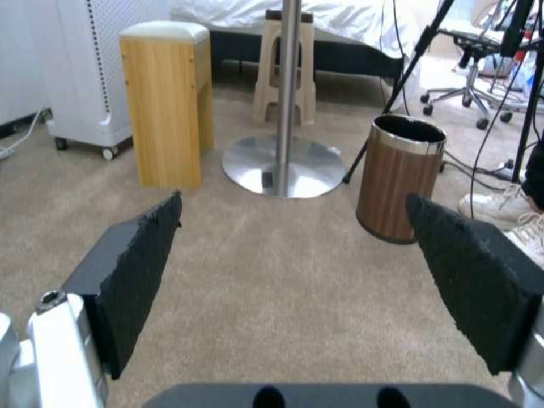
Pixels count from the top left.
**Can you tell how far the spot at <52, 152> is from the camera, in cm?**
121.2

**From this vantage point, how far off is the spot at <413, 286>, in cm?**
76.2

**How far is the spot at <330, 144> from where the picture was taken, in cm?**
148.9

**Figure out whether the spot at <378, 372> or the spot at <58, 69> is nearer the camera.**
spot at <378, 372>

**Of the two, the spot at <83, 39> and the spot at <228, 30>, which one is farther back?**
spot at <228, 30>

